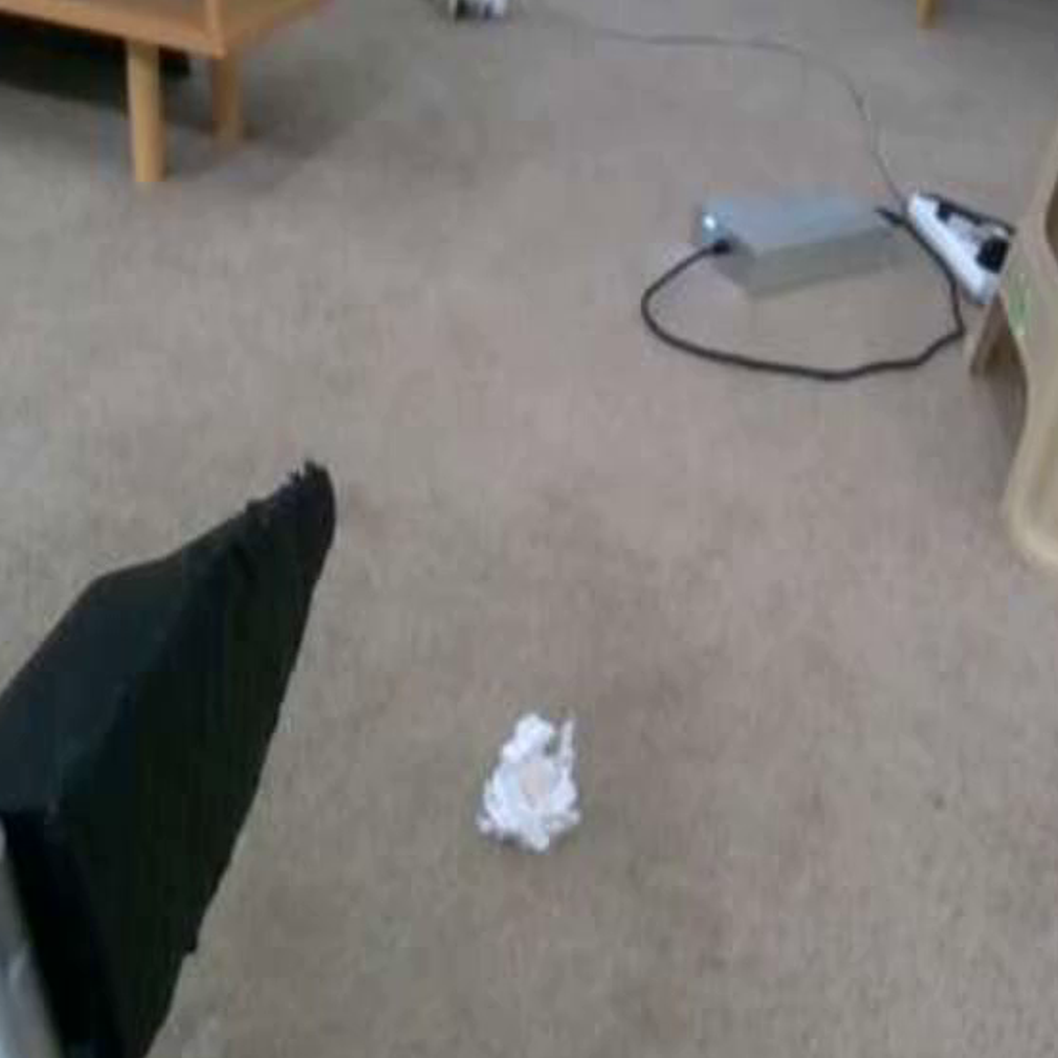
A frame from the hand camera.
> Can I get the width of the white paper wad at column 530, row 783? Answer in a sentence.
Side to side, the width of the white paper wad at column 530, row 783 is about 2.2 inches.
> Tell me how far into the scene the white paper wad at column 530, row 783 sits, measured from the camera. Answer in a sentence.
From the viewpoint of this photo, the white paper wad at column 530, row 783 is 22.2 inches away.
